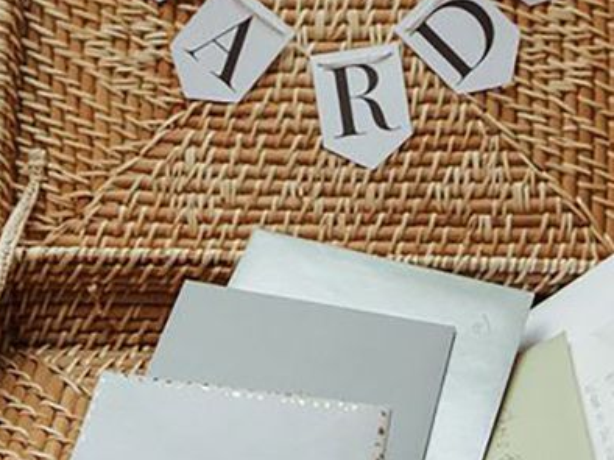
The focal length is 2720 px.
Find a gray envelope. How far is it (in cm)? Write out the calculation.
Pixel: (320, 371)
Opposite edges: (187, 283), (423, 452)
Size in the image = sqrt((423 - 187)^2 + (452 - 283)^2) = 290 px
True size: about 11.9 cm
Depth = focal length * true size / size in the image = 2720 * 11.9 / 290 = 111.6 cm
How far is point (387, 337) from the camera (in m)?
1.124
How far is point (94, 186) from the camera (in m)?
1.201
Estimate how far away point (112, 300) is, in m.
1.185
